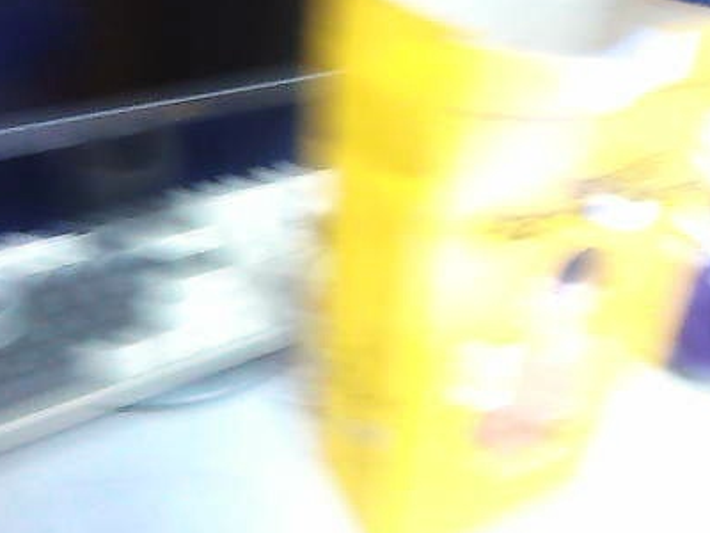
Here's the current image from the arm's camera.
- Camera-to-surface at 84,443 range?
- approximately 48.5 centimeters
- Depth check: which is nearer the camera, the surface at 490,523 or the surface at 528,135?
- the surface at 528,135
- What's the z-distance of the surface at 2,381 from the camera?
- approximately 47.0 centimeters
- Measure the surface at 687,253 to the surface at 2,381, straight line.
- approximately 37.5 centimeters
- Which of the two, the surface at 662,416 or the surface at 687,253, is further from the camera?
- the surface at 662,416
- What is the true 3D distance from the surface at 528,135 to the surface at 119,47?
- approximately 23.4 centimeters
